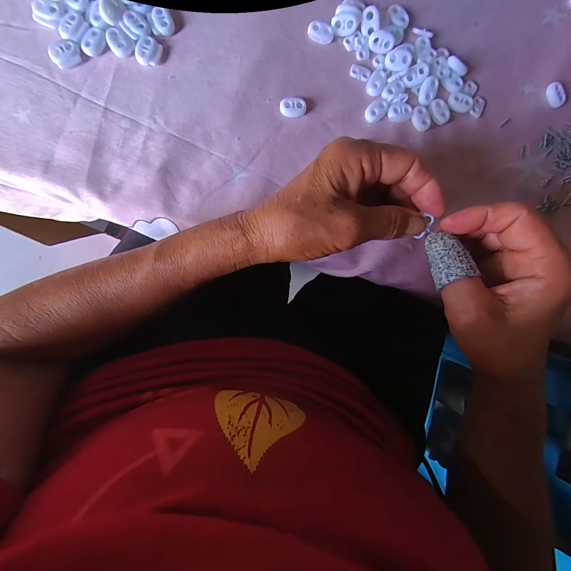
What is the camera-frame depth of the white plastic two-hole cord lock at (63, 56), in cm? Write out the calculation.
Opposite edges: (48, 54), (81, 54)
Physical size parallel to the image plane: about 2.6 cm
Size in the image = 81 - 48 = 33 px
Focal length: about 270 px
Depth = focal length * physical size / size in the image = 270 * 2.6 / 33 = 21.3 cm
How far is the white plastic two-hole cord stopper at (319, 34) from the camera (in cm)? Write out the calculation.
Opposite edges: (307, 32), (334, 32)
Physical size parallel to the image plane: about 2.4 cm
Size in the image = 334 - 307 = 27 px
Depth = focal length * physical size / size in the image = 270 * 2.4 / 27 = 24.0 cm
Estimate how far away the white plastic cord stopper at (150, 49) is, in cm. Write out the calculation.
Opposite edges: (148, 36), (148, 66)
Physical size parallel to the image plane: about 2.5 cm
Size in the image = 66 - 36 = 30 px
Depth = focal length * physical size / size in the image = 270 * 2.5 / 30 = 22.5 cm
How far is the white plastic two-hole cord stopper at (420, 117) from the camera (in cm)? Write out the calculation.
Opposite edges: (421, 105), (421, 132)
Physical size parallel to the image plane: about 2.4 cm
Size in the image = 132 - 105 = 27 px
Depth = focal length * physical size / size in the image = 270 * 2.4 / 27 = 24.0 cm
